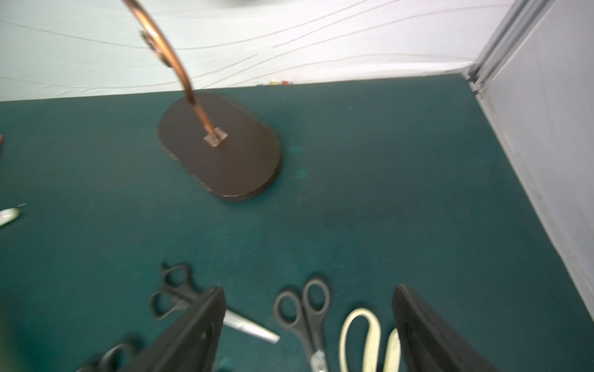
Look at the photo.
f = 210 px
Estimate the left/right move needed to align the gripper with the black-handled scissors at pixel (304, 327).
Right 0.6 centimetres.

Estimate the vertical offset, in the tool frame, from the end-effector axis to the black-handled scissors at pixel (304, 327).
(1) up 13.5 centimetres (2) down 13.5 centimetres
2

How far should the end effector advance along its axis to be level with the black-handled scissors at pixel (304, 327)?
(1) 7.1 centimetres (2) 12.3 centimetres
1

